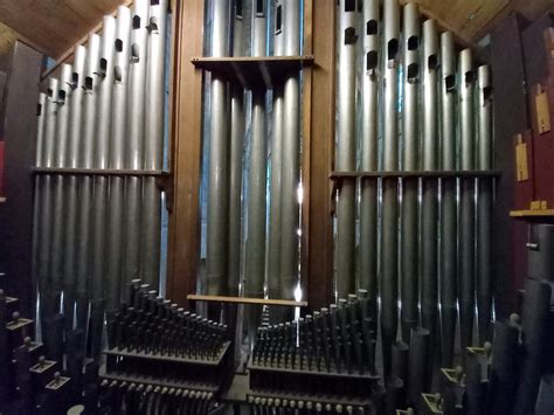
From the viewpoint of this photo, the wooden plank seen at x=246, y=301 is 2.39 m away.
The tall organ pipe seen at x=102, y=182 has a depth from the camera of 2.58 m.
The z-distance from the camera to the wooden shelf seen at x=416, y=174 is 2.30 m.
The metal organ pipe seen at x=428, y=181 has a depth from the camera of 2.33 m.
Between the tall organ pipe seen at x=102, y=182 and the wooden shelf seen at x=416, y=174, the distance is 2.39 m.
